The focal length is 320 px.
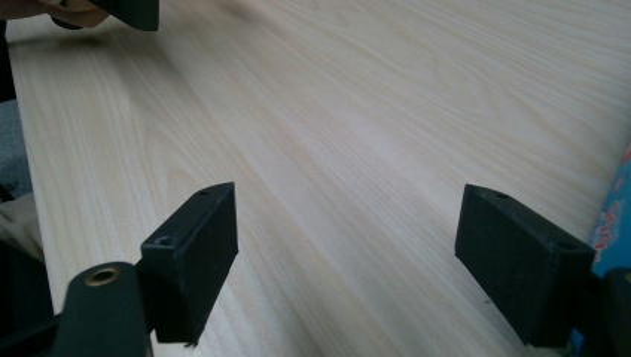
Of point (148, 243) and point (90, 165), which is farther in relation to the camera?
point (90, 165)

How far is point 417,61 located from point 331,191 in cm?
12.2

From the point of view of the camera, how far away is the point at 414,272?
0.13 meters

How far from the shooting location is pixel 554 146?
0.17m

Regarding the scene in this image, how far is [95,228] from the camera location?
0.16 metres

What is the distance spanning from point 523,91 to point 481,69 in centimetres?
3.0

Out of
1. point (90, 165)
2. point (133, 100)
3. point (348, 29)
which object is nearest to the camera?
point (90, 165)

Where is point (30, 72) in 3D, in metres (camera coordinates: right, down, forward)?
(-0.227, -0.085, 0.256)

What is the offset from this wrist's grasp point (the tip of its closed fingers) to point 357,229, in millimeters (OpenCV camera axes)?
(11, 17, 35)

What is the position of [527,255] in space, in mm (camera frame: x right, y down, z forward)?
(46, 17, 70)

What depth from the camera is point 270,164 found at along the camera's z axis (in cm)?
17.6

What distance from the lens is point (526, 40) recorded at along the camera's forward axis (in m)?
0.23

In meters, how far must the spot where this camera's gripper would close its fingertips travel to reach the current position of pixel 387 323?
0.05

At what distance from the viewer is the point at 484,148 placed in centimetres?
17.0

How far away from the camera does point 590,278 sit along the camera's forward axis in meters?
0.06

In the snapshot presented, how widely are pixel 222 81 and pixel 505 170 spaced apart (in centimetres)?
18.4

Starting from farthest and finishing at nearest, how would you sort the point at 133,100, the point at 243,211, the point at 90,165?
the point at 133,100 → the point at 90,165 → the point at 243,211

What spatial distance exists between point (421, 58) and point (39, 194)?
247mm

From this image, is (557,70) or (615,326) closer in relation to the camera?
(615,326)

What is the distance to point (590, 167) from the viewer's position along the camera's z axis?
15.7 centimetres

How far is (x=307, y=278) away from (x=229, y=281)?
3.3 centimetres

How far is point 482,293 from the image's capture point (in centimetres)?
12.6

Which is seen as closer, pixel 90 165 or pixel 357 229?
pixel 357 229

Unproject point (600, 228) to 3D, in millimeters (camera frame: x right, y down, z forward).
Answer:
(87, 15, 98)

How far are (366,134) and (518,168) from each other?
0.08 metres

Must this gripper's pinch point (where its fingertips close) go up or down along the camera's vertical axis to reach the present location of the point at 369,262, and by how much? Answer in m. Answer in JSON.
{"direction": "down", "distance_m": 0.029}

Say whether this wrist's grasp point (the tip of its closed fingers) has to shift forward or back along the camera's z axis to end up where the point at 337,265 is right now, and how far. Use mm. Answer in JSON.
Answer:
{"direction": "forward", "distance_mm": 25}
